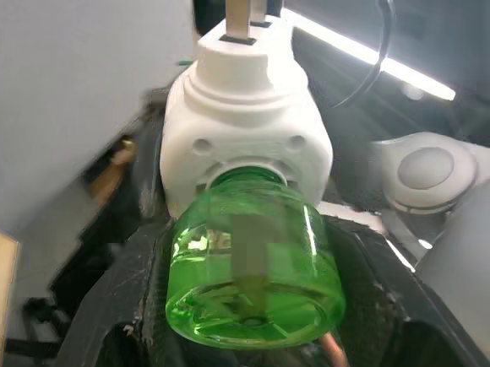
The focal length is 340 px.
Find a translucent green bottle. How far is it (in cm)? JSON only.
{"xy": [254, 282], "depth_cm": 7.1}
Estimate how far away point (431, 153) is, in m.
0.265
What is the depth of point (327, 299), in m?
0.074
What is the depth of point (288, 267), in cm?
7.3
